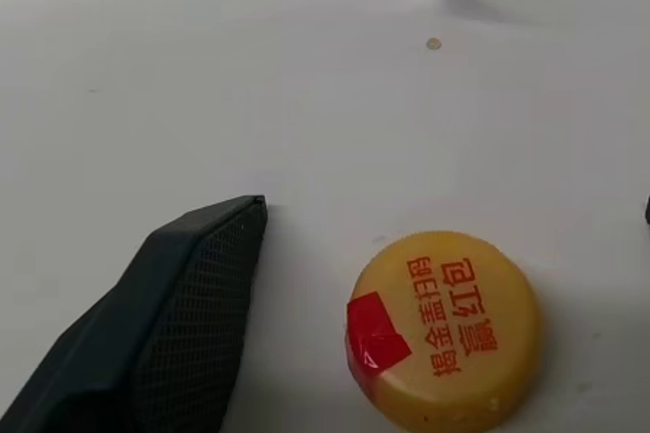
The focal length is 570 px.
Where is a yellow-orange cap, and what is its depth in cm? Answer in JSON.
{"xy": [443, 325], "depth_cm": 8.5}
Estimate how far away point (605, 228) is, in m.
0.11
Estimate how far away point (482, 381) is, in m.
0.08
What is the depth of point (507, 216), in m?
0.11
